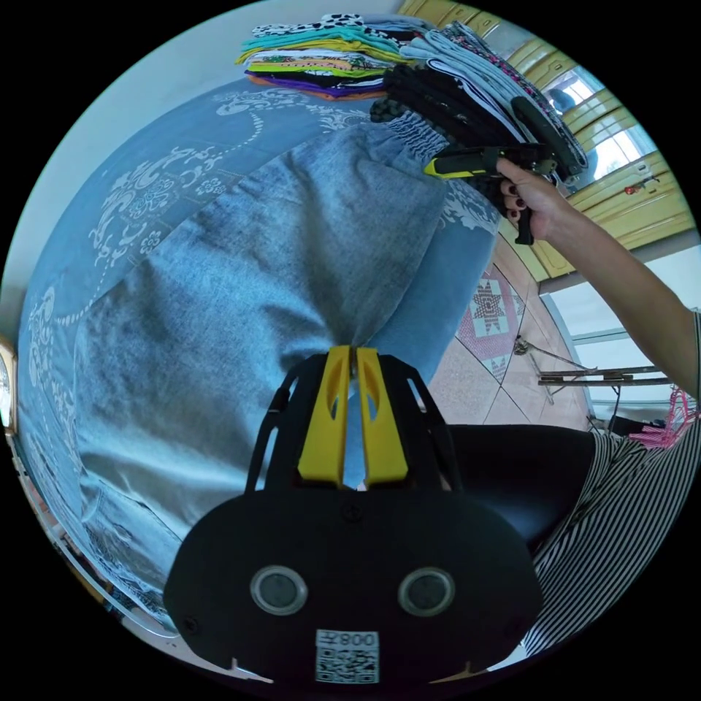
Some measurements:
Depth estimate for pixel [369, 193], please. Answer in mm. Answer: 257
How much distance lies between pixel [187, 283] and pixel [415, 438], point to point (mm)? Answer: 283
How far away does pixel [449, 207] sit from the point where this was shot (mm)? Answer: 306
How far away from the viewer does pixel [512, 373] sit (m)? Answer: 1.290
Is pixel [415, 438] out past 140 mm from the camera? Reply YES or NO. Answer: NO
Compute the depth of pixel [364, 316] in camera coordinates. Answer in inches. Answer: 9.1
